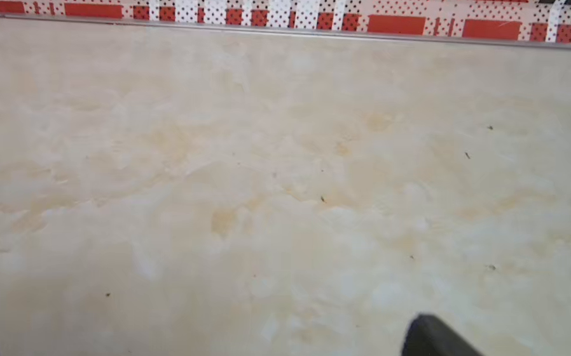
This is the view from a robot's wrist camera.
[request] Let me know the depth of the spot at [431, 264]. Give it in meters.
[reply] 0.287 m
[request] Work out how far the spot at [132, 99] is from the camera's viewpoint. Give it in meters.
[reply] 0.340 m
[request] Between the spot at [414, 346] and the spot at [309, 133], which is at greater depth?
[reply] The spot at [309, 133]
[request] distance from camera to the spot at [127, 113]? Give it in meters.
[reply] 0.327 m
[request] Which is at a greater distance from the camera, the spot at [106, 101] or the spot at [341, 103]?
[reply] The spot at [341, 103]
